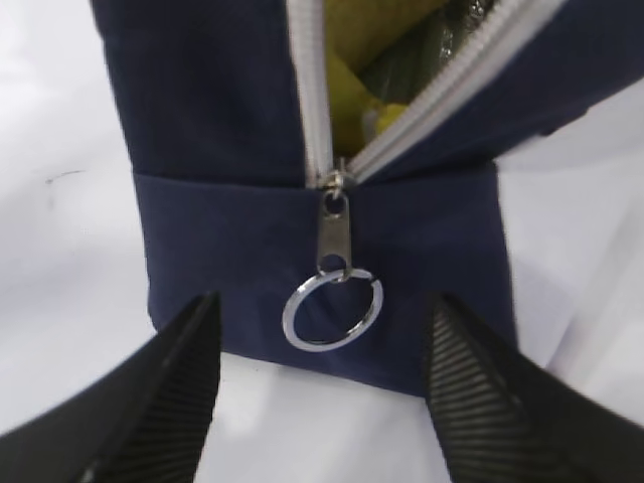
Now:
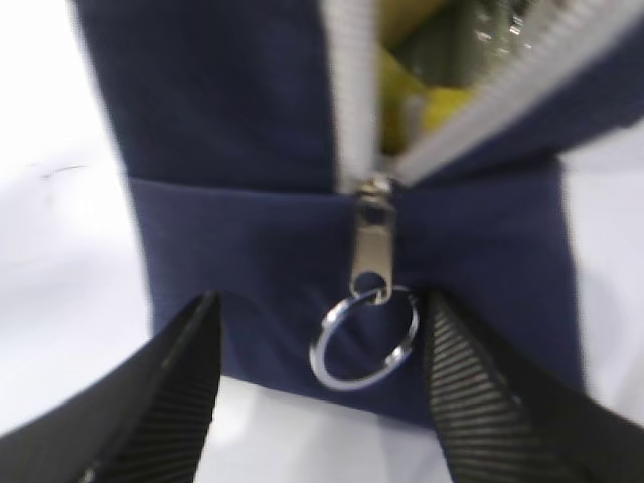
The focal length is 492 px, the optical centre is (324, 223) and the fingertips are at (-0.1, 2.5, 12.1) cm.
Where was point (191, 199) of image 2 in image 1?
[187, 190]
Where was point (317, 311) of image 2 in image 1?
[291, 284]
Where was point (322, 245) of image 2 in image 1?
[295, 228]
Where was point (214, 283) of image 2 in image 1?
[206, 265]
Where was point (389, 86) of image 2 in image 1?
[354, 101]
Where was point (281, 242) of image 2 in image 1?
[261, 225]
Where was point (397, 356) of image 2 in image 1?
[359, 327]
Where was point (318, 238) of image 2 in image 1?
[291, 223]
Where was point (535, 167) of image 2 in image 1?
[473, 169]
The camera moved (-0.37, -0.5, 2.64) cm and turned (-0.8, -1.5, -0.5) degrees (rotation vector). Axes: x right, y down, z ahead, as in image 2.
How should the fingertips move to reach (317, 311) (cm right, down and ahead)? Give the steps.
Match in image 1: (291, 284)
Lens distortion: small
Corrected for the turn = (291, 284) rotated by (0.8, 1.5, 0.5) degrees = (303, 277)
Shift in y = 277 - 311 = -34 px
Pixels from centre = 277 - 223 = 54 px
Depth = (focal length * move down - pixels from centre * move ahead) / shift = (492 * (-0.5) - 54 * 2.64) / (-34) = (-246 - 142.56) / (-34) = -388.56 / (-34) = 11.4 cm
Right of the camera = (x - centre x) * depth / focal length = (317 - 324) * 11.4 / 492 = -0.2 cm
Down from the camera = (y - centre y) * depth / focal length = (311 - 223) * 11.4 / 492 = 2.0 cm
Offset = (right, down, depth) - fingertips = (-0.2, 2.0, 11.4) - (-0.1, 2.5, 12.1) = (-0.1, -0.5, -0.7) cm
Would closing now pinch that exact spot? yes
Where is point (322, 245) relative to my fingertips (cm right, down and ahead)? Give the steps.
Match in image 1: (295, 228)
Lens distortion: small
Corrected for the turn = (295, 228) rotated by (0.8, 1.5, 0.5) degrees = (308, 221)
Shift in y = 221 - 245 = -24 px
Pixels from centre = 221 - 223 = -2 px
Depth = (focal length * move down - pixels from centre * move ahead) / shift = (492 * (-0.5) - (-2) * 2.64) / (-24) = (-246 - (-5.28)) / (-24) = -240.72 / (-24) = 10.0 cm
Right of the camera = (x - centre x) * depth / focal length = (322 - 324) * 10.0 / 492 = 0.0 cm
Down from the camera = (y - centre y) * depth / focal length = (245 - 223) * 10.0 / 492 = 0.4 cm
Offset = (right, down, depth) - fingertips = (0.0, 0.4, 10.0) - (-0.1, 2.5, 12.1) = (0.1, -2.1, -2.1) cm
Would closing now pinch that exact spot? no
